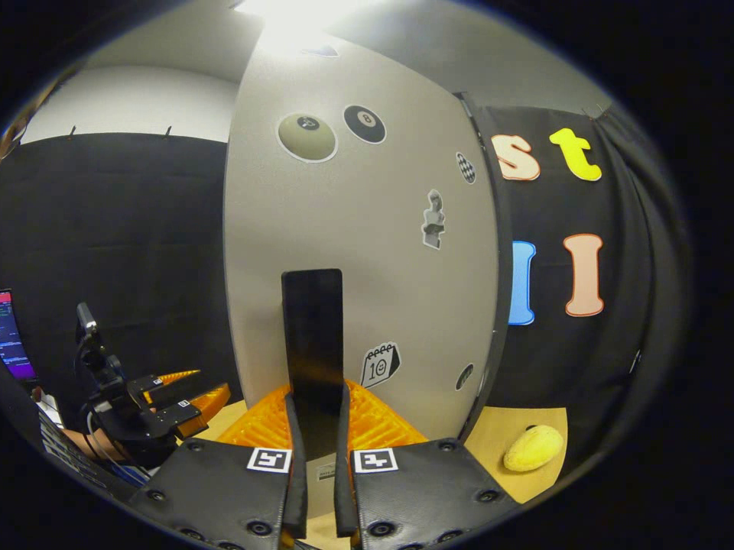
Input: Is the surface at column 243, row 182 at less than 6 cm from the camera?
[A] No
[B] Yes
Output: [A] No
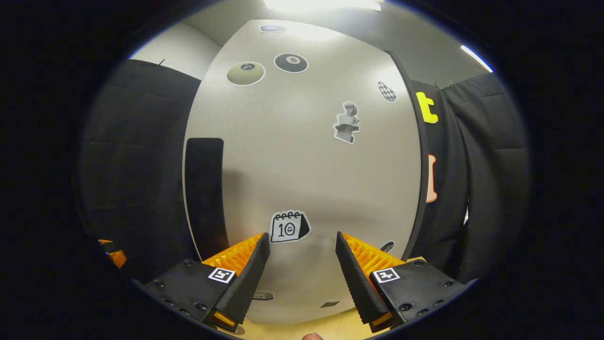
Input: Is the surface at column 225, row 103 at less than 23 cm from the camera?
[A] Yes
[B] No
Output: [A] Yes
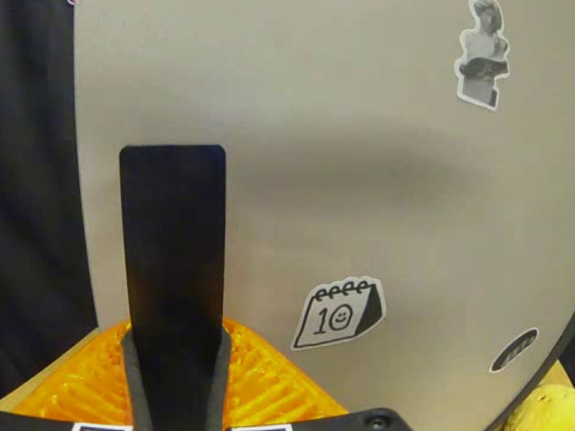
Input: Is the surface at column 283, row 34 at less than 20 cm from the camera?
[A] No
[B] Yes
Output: [B] Yes
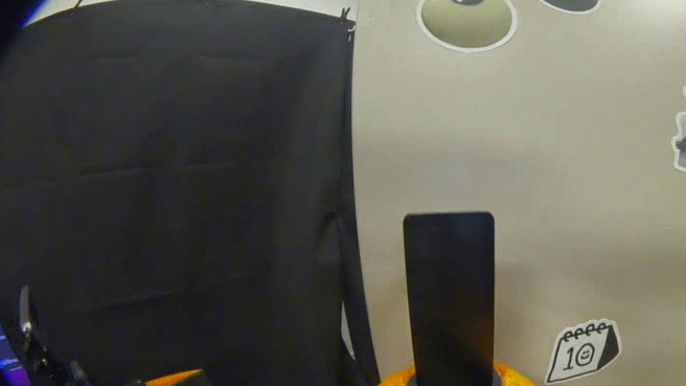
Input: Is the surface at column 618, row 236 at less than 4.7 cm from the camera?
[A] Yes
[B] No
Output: [B] No
